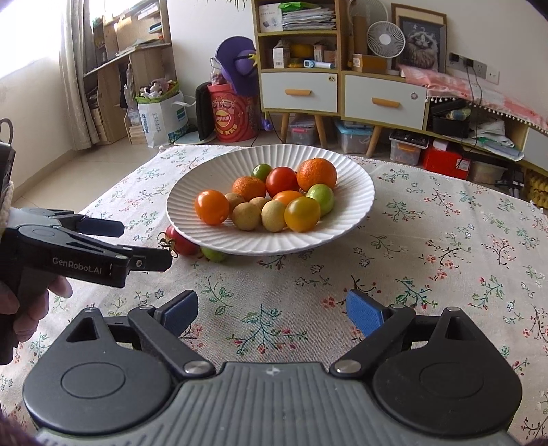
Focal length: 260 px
- What's the range from the camera to the red tomato at (282, 178), in mm?
- 263 mm
- Find the depth of the orange tomato at (212, 206). Measure in mm.
- 218 mm
- Check whether the width of the yellowish fruit at (246, 214) is under 10 mm.
- No
